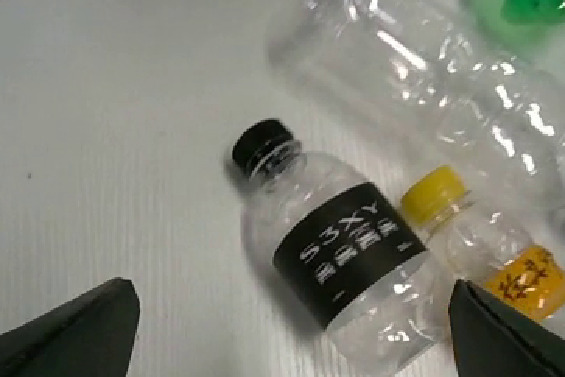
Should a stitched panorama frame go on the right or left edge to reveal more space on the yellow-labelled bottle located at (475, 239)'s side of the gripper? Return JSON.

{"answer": "right"}

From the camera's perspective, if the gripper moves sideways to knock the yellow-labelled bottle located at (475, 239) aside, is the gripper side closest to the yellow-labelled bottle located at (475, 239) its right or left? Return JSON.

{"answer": "right"}

